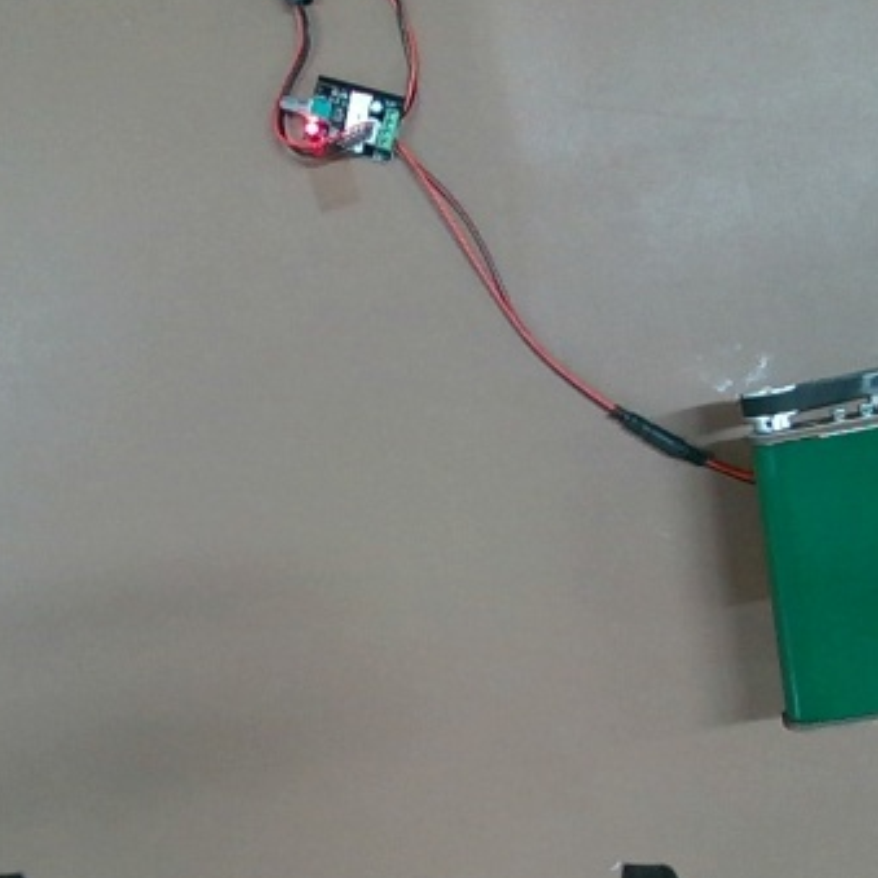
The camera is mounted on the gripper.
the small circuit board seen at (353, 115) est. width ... 1.3 inches
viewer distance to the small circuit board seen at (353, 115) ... 21.2 inches
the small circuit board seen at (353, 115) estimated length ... 1.9 inches
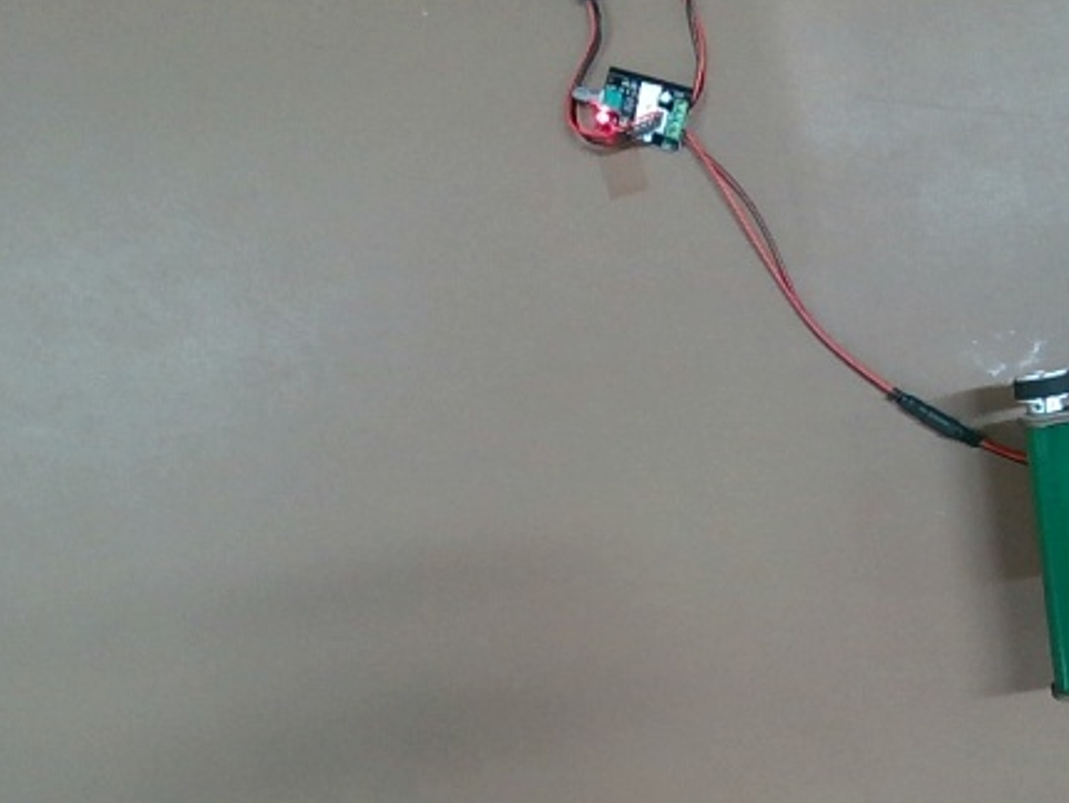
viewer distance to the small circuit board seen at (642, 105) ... 21.0 inches
